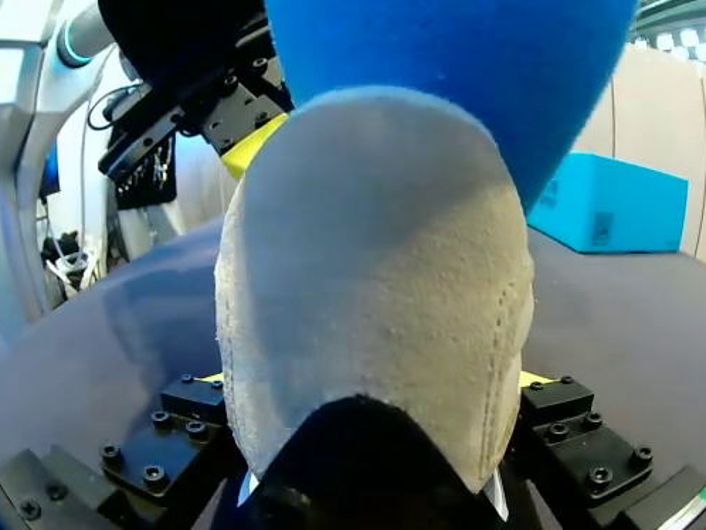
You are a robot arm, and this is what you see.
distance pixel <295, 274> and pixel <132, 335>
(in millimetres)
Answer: about 219 millimetres
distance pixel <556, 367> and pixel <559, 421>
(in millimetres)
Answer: about 103 millimetres
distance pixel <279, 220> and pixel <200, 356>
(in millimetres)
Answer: about 159 millimetres
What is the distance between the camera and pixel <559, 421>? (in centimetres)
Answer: about 6.2 centimetres
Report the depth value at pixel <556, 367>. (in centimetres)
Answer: about 14.2 centimetres
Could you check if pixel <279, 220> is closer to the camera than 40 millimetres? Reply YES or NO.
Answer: NO
